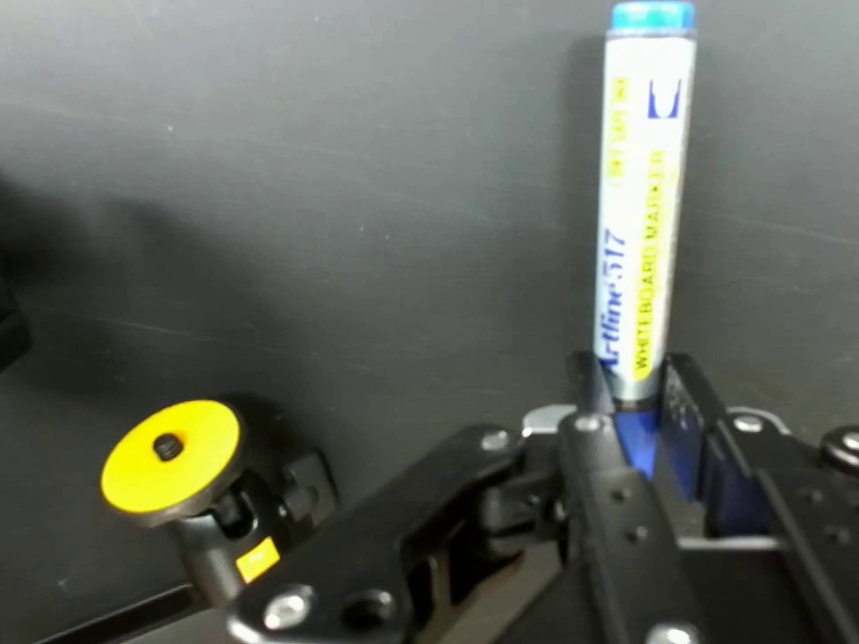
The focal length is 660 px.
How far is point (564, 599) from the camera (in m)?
0.086
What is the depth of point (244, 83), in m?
0.166
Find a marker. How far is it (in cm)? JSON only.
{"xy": [650, 47], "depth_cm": 13.5}
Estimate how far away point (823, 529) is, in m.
0.091
